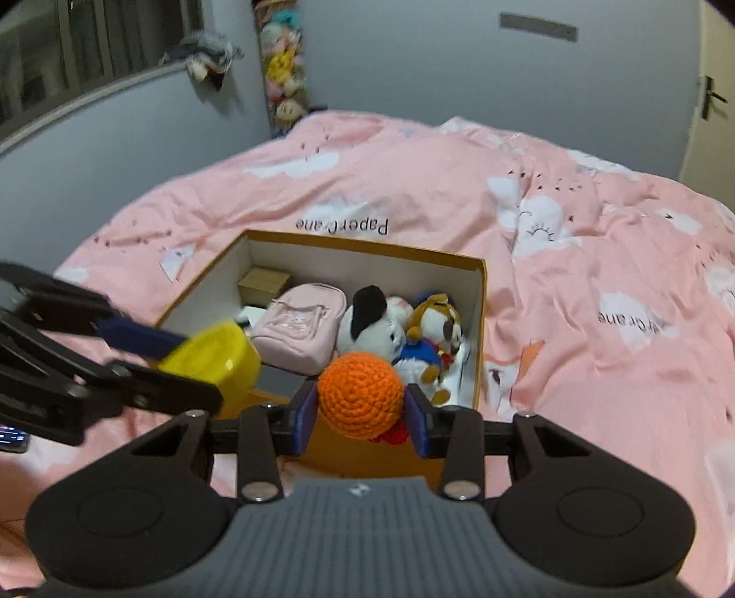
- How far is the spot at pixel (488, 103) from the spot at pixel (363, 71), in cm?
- 75.5 cm
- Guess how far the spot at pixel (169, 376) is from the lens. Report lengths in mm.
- 123 mm
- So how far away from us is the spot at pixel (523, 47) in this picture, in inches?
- 49.6 in
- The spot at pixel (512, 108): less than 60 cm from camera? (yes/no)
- no
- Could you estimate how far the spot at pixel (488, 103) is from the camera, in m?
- 1.567 m
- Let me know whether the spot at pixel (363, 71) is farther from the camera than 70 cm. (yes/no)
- yes
